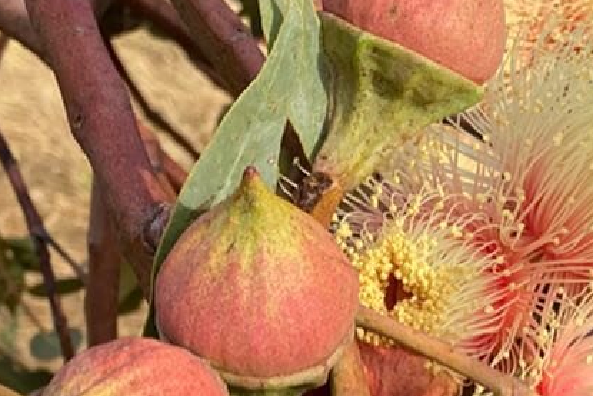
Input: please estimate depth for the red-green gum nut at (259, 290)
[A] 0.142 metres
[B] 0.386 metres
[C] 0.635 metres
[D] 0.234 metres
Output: [B]
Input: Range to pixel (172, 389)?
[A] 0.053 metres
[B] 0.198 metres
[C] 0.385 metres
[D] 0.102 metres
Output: [C]
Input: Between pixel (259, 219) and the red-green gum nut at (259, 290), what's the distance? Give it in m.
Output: 0.011 metres
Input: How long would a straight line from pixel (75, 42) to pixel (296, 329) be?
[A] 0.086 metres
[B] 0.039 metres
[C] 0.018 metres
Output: [A]
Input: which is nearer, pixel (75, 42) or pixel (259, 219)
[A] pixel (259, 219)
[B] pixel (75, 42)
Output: [A]
